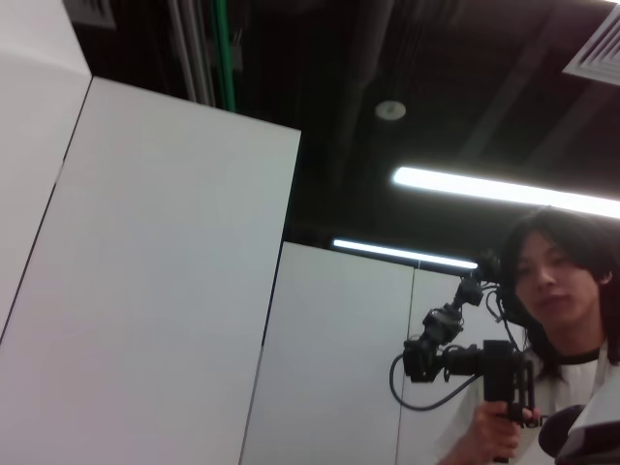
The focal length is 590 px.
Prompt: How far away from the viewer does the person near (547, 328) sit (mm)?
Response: About 1019 millimeters.

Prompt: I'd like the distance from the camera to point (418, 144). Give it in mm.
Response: About 3495 millimeters.

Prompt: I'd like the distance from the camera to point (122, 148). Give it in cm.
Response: About 97.8 centimeters.

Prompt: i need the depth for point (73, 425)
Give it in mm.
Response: About 835 millimeters.

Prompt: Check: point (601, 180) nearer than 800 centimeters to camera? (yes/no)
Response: Yes.

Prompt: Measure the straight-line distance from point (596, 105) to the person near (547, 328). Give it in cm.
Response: About 229.2 centimeters.

